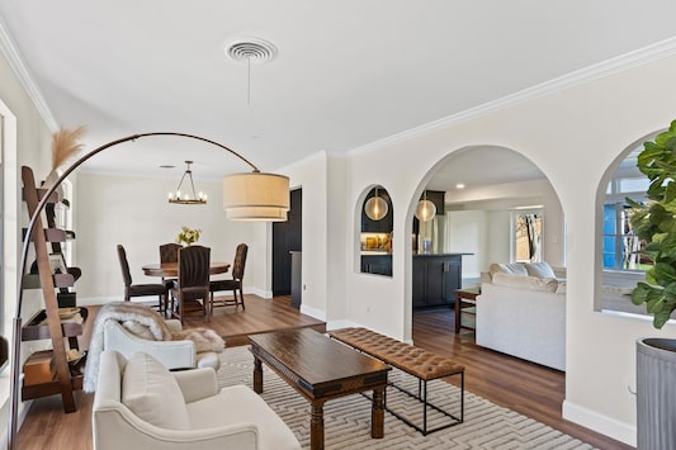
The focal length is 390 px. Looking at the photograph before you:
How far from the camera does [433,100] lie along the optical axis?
359 centimetres

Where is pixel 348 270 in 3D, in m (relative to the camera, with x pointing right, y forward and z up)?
(0.14, 5.73, -0.67)

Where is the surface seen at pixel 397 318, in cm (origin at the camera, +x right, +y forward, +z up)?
(72, 480, -115)

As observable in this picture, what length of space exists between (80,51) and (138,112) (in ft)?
4.24

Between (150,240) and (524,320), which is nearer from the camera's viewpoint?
(524,320)

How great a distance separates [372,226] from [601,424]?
217 inches

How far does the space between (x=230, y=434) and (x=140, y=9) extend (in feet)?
7.10

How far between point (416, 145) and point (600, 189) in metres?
2.06

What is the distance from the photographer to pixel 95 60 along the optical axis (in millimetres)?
2665

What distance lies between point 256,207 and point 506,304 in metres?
3.31

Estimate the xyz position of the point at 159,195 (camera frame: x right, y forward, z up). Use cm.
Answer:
(-360, 767, 58)

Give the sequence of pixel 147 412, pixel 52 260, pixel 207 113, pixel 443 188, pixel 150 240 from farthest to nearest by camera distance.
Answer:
pixel 443 188 → pixel 150 240 → pixel 207 113 → pixel 52 260 → pixel 147 412

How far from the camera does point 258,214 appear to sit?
7.75 ft

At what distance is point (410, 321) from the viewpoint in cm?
477

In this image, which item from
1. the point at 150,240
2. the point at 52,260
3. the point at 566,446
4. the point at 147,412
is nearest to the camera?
the point at 147,412

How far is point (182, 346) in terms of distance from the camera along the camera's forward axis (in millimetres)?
2712

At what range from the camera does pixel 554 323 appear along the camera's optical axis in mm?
3960

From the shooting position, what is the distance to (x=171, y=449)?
4.58 ft

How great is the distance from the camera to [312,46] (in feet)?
8.31

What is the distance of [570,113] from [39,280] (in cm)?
427

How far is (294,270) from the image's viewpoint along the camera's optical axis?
6.89 metres

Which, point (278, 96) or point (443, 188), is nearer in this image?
point (278, 96)

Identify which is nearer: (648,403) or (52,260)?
(648,403)
